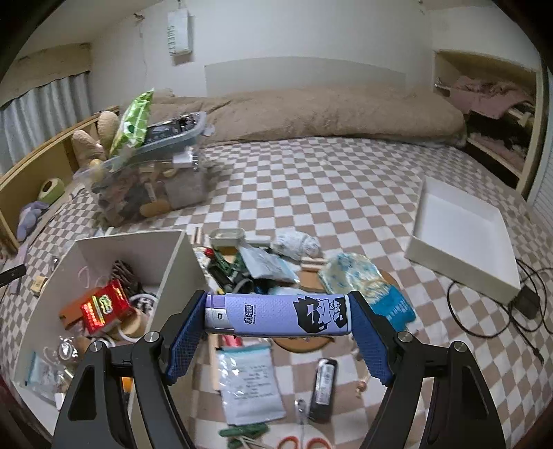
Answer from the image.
### Let me know how far beyond point 185,357 the open white box near 172,263 sits along the viewing direction.
Approximately 14.3 centimeters.

